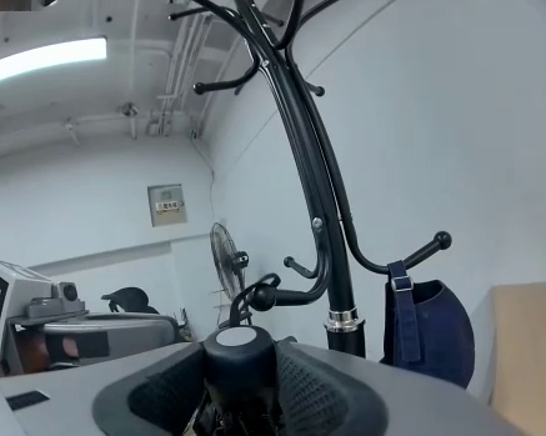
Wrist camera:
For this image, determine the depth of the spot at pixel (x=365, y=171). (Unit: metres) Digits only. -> 1.04
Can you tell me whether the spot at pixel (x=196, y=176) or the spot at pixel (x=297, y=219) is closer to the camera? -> spot at pixel (x=297, y=219)
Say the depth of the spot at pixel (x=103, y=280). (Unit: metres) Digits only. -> 1.60
